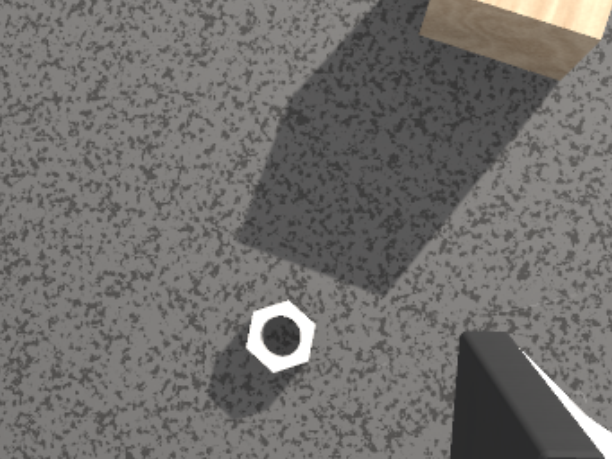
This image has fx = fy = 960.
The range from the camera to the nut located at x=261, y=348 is 24.7 centimetres.
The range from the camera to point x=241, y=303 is 25.7 centimetres.
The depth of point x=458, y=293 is 25.6 centimetres.
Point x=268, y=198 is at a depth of 25.9 centimetres.
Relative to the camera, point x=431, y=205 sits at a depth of 25.8 centimetres.
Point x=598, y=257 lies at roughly 25.6 centimetres from the camera.
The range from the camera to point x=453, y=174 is 25.8 centimetres.
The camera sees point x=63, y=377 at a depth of 25.6 centimetres.
